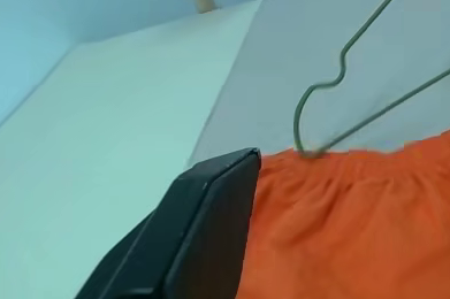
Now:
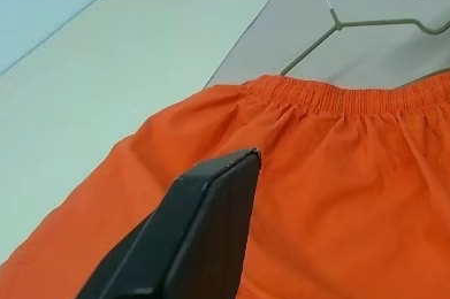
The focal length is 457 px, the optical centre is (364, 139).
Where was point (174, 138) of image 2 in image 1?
hidden
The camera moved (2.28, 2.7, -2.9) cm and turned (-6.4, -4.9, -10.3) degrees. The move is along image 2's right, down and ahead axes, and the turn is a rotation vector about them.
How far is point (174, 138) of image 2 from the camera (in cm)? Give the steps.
Same point in image 1: hidden, so can't triangulate
Depth ≈ 40.9 cm
